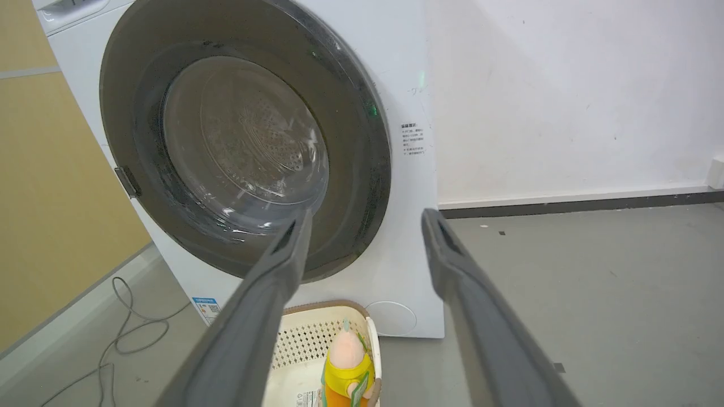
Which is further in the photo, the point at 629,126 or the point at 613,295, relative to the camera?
the point at 629,126

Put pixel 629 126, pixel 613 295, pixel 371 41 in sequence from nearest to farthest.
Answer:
pixel 371 41 → pixel 613 295 → pixel 629 126

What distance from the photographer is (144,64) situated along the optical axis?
0.392m

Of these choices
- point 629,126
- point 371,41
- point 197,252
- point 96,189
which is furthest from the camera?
point 96,189

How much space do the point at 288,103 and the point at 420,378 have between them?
576 mm

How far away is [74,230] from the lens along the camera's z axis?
0.892 m

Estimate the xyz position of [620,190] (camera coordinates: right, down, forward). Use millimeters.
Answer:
(843, -33, 870)

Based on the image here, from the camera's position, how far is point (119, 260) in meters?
1.033

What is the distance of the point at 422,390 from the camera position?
1.758 feet

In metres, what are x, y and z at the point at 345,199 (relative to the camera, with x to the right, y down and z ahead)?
(-0.022, -0.002, 0.429)

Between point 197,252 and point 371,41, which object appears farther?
point 197,252

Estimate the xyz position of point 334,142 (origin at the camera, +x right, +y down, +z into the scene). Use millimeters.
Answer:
(-38, -84, 398)

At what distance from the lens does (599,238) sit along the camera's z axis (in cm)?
80.5

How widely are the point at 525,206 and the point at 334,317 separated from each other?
0.758 meters

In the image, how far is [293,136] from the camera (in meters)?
0.473

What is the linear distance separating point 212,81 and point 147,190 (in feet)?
0.791

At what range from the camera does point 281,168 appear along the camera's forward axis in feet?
1.675

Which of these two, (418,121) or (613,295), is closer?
(418,121)

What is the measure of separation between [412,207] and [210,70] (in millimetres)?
374

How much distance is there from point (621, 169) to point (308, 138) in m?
0.978

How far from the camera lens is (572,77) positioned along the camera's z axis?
74.9 centimetres

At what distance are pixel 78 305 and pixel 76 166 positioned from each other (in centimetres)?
47.3

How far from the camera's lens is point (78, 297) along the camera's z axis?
0.899 metres
